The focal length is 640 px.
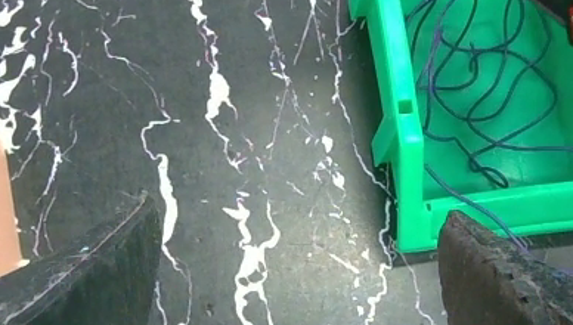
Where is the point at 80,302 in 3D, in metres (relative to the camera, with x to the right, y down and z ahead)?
(-0.032, 0.022, 0.101)

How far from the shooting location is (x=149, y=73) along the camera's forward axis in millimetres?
367

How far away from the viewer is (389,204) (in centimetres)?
34.5

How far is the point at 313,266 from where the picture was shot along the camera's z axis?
33.7 centimetres

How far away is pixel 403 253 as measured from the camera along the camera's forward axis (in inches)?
13.32

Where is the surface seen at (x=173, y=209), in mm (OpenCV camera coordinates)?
(-60, 25, 345)

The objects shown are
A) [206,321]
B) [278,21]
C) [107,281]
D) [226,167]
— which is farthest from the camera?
[278,21]

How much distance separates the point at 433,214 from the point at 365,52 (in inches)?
4.60

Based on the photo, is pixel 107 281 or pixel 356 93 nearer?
pixel 107 281

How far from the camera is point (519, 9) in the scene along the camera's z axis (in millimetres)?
373

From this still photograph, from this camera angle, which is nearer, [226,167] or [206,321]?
[206,321]

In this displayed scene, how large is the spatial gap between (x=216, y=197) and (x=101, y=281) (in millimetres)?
236

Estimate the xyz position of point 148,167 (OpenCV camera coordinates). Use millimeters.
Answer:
(-75, 3, 351)

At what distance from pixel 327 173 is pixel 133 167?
0.106 m

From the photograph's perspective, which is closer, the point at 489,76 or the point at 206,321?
the point at 206,321

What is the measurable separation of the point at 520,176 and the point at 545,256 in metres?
0.044

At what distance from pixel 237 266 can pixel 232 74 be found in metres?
0.109

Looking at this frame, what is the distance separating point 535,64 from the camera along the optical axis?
363 millimetres

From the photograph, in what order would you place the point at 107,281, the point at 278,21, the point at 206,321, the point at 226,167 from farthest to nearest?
1. the point at 278,21
2. the point at 226,167
3. the point at 206,321
4. the point at 107,281

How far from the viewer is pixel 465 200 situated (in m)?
0.300

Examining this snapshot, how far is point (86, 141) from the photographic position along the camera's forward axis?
0.355m

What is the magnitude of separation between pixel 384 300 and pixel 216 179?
11.0 centimetres

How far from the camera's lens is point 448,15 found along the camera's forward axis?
0.373m
